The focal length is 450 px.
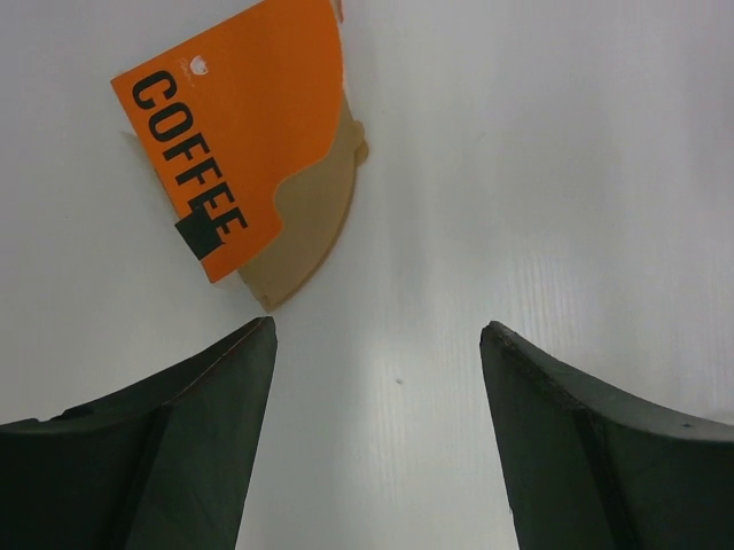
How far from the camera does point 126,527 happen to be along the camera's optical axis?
0.069 meters

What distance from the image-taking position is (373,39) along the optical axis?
302 millimetres

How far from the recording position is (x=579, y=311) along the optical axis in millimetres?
314

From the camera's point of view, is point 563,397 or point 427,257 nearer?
point 563,397

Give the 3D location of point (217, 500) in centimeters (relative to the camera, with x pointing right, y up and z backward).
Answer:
(-3.5, -5.0, -10.0)

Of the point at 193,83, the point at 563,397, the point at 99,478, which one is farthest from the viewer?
the point at 193,83

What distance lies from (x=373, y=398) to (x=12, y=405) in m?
0.239

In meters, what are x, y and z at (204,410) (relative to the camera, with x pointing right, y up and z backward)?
(-0.035, -0.028, -0.092)

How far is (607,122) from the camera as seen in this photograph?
312 mm

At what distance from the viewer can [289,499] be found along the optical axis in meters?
0.304

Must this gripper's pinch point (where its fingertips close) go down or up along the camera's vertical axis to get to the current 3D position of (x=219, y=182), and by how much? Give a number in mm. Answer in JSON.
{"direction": "up", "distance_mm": 69}

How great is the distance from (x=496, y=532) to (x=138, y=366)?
0.273 m

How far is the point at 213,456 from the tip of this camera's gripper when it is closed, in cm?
6.6

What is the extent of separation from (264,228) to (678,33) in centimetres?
32.0

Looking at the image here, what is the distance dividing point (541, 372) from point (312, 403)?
0.230m

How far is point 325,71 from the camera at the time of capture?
0.783 feet

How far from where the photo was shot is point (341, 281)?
30.3 cm

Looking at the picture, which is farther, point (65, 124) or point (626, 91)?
point (626, 91)

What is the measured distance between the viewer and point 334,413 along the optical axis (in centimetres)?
30.5

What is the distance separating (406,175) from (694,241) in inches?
8.37

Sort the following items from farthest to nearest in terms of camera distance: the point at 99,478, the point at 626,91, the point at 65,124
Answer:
the point at 626,91, the point at 65,124, the point at 99,478

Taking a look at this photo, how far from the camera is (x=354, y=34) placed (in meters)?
0.301

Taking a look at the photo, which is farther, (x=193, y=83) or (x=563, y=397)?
(x=193, y=83)

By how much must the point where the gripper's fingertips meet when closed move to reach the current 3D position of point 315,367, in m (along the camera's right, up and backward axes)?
(-0.039, -0.043, -0.154)

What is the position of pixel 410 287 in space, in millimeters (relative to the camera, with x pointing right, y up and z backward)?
(25, -8, -306)

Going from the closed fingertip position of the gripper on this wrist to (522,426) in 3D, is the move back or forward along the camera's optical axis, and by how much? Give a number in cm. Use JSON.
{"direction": "back", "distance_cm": 4.2}

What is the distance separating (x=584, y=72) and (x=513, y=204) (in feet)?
0.348
